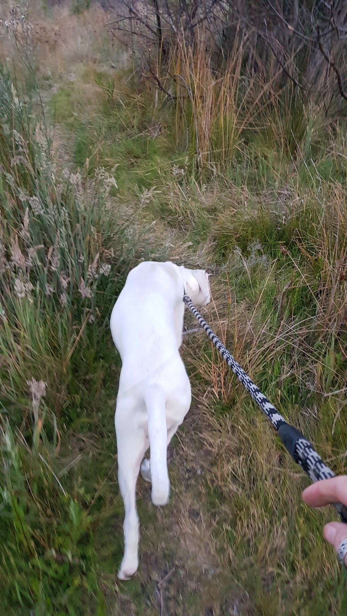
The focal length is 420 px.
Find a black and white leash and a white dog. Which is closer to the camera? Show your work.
Black and white leash: pixel (278, 424), depth ≈ 82.9 cm
White dog: pixel (149, 382), depth ≈ 97.5 cm
Depths: 82.9 < 97.5
Closer to the camera: black and white leash
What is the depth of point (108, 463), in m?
1.251
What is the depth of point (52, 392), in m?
1.257
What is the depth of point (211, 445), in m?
1.349
